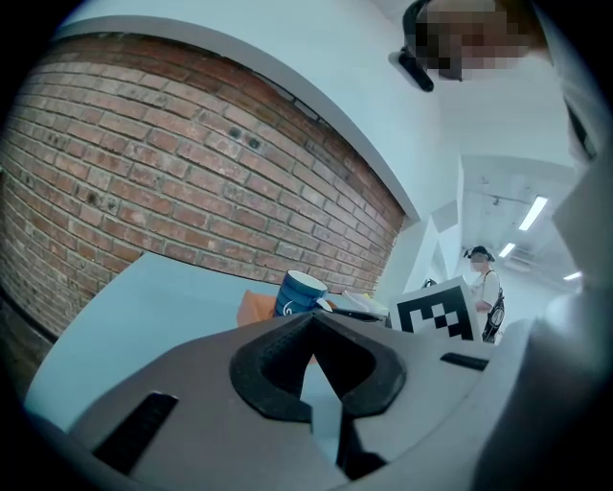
When you look at this picture and think about how far things are from the camera, which would you say is nearer, the surface at x=254, y=306 or the surface at x=247, y=272?
1) the surface at x=247, y=272 2) the surface at x=254, y=306
Answer: 2
Estimate depth: the blue cup @ x=301, y=292.
1) 107mm 2) 32mm 3) 196mm 4) 58mm
Answer: 3
The surface at x=243, y=117 or the surface at x=323, y=272: which one is farther away from the camera?
1) the surface at x=243, y=117 2) the surface at x=323, y=272
Answer: 2
Camera distance of the surface at x=350, y=225?
1) 688mm 2) 142mm 3) 406mm 4) 240mm
Answer: 1
How far away does the surface at x=245, y=123 sit from the point where this was shot?
1) 903mm 2) 569mm 3) 358mm 4) 226mm
Answer: 3
distance the surface at x=245, y=280 and the blue cup @ x=301, y=292
1) 113mm 2) 355mm 3) 200mm 4) 63mm
Answer: 2
